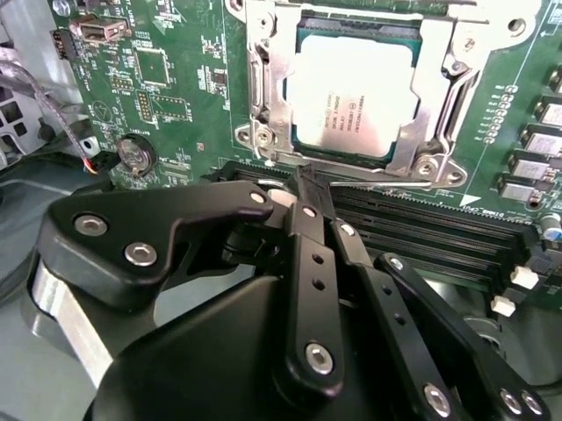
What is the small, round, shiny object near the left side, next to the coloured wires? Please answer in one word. Battery
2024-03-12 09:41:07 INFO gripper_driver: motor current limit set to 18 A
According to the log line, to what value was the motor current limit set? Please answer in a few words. 18 A
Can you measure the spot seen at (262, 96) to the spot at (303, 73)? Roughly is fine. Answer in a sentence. Measured in 3D, the distance from the spot seen at (262, 96) to the spot at (303, 73) is 2cm.
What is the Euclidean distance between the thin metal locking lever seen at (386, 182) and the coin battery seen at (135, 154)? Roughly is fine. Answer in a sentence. The distance separating the thin metal locking lever seen at (386, 182) and the coin battery seen at (135, 154) is roughly 13cm.
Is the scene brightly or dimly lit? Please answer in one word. Brightly
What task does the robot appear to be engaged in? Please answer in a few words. Working on computer hardware assembly
